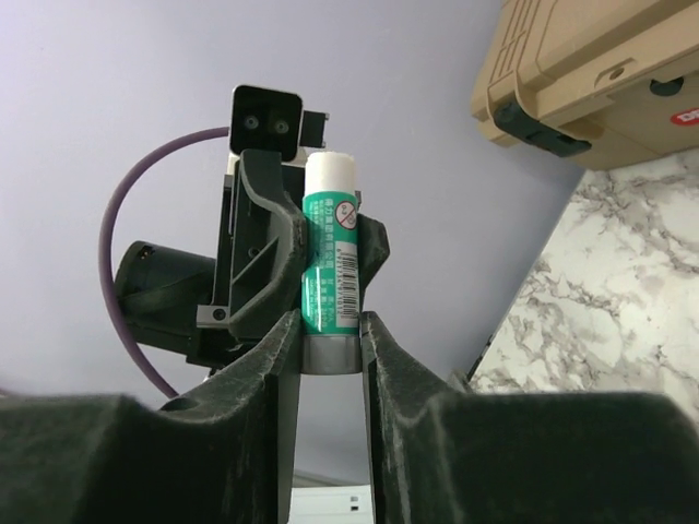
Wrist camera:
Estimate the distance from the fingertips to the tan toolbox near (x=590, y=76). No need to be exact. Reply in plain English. Distance from the fingertips to the tan toolbox near (x=590, y=76): 367 mm.
